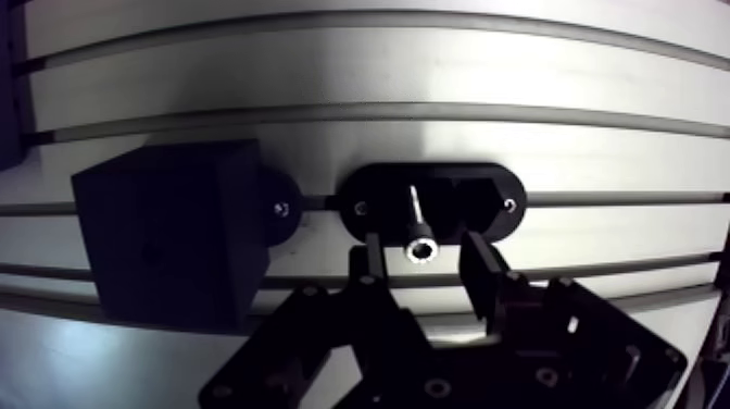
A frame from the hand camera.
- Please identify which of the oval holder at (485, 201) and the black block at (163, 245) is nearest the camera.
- Looks like the black block.
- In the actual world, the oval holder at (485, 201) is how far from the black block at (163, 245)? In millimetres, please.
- It comes to 154 mm.
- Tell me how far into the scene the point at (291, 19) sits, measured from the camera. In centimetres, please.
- That's 20.6 cm.
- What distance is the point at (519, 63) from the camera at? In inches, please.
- 8.0 in, roughly.
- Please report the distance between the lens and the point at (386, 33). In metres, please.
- The camera is 0.202 m from the point at (386, 33).
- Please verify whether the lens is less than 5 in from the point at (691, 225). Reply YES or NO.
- NO
